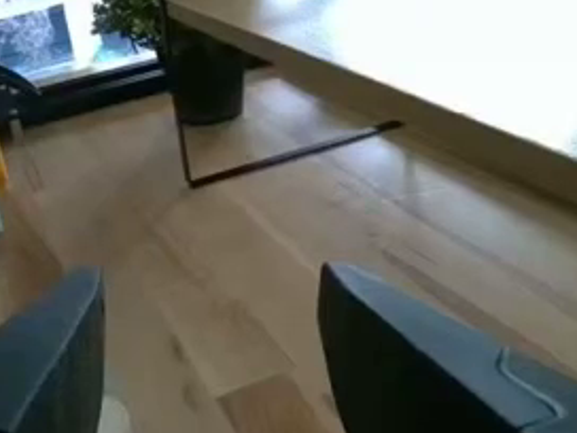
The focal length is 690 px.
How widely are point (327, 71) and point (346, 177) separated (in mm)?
244

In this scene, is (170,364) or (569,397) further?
(170,364)

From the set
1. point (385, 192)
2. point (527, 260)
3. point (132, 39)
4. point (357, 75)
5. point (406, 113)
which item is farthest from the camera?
point (132, 39)

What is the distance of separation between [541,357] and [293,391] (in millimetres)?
116

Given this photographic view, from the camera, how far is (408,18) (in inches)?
13.68

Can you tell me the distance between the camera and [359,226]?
0.472 meters

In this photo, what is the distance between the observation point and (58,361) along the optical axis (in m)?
0.070

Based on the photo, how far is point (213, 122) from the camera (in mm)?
660

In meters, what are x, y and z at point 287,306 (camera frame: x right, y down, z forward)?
(-0.002, 0.050, 0.398)

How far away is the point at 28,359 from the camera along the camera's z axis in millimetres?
69

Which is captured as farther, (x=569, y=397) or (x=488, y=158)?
(x=488, y=158)

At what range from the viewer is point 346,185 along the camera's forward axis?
0.523 meters

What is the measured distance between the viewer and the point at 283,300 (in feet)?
1.319

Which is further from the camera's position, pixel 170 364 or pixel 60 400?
pixel 170 364

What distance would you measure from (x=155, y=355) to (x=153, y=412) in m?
0.043

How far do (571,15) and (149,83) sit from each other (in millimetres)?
517

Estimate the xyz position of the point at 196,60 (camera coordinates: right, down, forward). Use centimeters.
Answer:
(-8.5, -14.3, 62.3)

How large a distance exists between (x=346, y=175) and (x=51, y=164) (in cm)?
26.7

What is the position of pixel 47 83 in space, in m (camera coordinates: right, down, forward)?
(-0.277, -0.153, 0.756)

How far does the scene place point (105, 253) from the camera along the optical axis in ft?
1.516

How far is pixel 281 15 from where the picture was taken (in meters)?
0.379

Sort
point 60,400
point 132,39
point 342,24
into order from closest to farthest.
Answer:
point 60,400, point 342,24, point 132,39

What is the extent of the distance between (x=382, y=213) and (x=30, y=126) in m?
0.410
